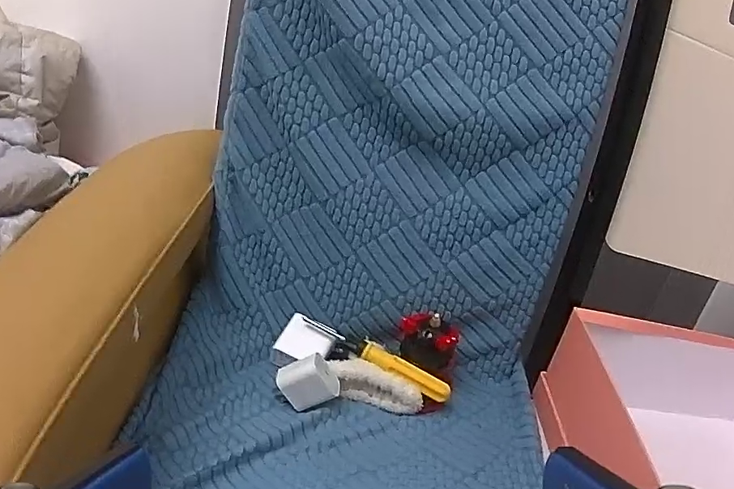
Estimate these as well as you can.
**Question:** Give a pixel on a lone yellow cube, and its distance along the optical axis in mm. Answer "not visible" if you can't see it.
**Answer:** not visible

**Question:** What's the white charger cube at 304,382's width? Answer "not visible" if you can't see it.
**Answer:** Approx. 50 millimeters.

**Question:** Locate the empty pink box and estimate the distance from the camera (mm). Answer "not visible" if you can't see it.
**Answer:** 731,418, 663 millimeters

